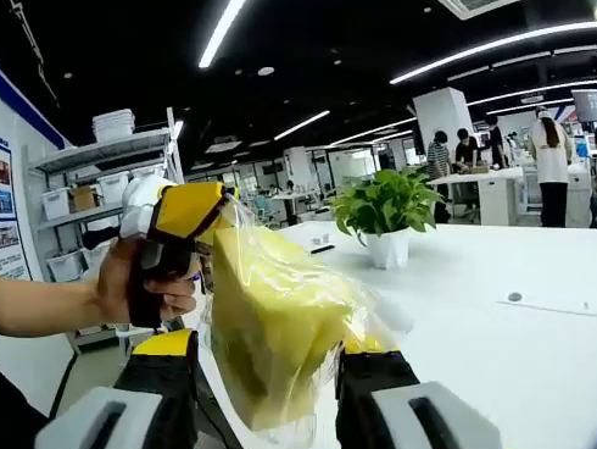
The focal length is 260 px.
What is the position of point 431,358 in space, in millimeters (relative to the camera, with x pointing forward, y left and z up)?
(371, -246, -236)

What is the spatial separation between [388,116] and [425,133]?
1.052 meters

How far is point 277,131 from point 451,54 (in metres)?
4.151

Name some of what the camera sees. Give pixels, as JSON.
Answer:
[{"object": "white table", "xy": [508, 358]}, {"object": "yellow block", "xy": [271, 327]}]

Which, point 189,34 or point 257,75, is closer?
point 189,34

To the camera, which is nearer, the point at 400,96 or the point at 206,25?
the point at 206,25

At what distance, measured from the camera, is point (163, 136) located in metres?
1.939

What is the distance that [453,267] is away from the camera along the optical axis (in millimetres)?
682

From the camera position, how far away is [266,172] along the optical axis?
589.7 centimetres

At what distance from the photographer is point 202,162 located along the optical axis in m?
5.448

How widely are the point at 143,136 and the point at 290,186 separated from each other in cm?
414.7

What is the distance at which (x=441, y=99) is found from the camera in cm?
448.8

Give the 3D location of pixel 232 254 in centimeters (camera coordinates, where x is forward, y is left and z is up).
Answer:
(10.8, 2.8, -1.3)

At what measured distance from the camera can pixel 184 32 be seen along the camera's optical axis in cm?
185.7

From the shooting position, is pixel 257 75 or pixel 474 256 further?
pixel 257 75

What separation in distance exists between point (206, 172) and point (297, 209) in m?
2.239

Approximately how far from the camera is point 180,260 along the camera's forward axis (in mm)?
195

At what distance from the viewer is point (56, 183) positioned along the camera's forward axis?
1905mm
